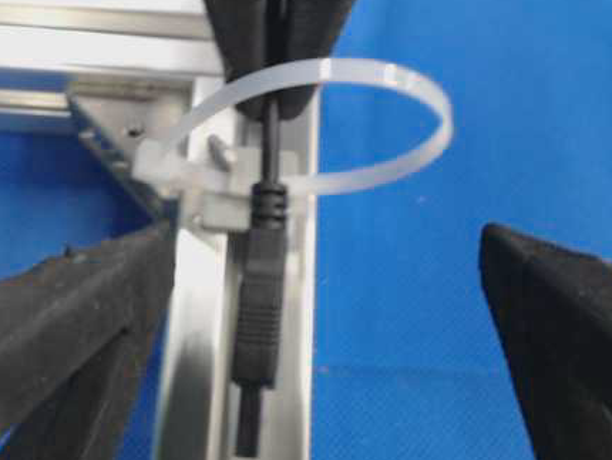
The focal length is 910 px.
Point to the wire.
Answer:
(258,305)

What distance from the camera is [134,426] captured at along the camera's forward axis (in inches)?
7.73

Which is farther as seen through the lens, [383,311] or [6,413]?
[383,311]

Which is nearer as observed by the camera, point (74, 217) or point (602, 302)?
point (602, 302)

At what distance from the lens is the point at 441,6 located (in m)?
0.260

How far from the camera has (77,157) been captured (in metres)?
0.226

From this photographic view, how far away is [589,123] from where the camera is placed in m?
0.245

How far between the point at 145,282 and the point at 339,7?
60 mm

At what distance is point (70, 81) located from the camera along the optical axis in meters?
0.207

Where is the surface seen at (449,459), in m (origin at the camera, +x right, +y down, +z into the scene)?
(0.031, 0.050, 0.199)

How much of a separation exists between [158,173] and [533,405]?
87 millimetres

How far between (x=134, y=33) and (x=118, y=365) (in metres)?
0.107

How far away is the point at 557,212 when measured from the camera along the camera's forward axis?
0.758 ft

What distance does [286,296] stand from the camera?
18.3cm

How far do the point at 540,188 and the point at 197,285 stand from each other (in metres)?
0.100

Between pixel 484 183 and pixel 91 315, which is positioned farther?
pixel 484 183

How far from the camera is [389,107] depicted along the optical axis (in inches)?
9.48

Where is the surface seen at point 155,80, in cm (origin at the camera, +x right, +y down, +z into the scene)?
(-3.4, -3.4, 20.7)
